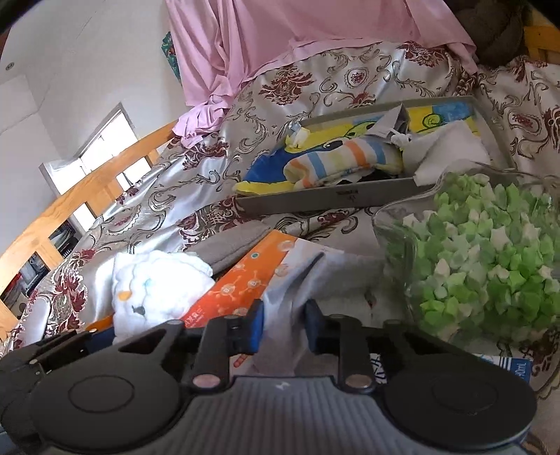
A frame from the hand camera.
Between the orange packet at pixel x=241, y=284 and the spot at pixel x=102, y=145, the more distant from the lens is the spot at pixel x=102, y=145.
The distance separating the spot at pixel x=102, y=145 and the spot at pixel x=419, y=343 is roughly 219cm.
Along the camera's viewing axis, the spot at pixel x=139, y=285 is 17cm out.
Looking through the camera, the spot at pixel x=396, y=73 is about 43cm away.
